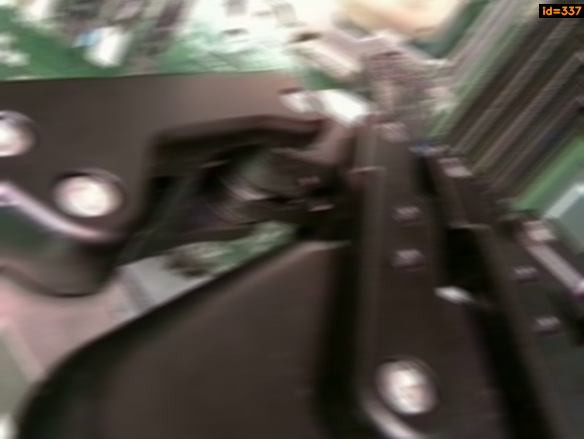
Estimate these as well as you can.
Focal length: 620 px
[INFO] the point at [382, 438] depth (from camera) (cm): 6.2
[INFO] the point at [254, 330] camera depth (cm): 7.4
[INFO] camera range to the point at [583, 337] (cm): 10.8
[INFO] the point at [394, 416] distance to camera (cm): 6.3
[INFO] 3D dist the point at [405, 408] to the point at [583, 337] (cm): 5.9
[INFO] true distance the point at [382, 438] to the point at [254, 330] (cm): 2.0
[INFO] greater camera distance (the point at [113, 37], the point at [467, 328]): point at [113, 37]
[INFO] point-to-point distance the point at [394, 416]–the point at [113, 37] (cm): 13.8
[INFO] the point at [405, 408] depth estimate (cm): 6.5
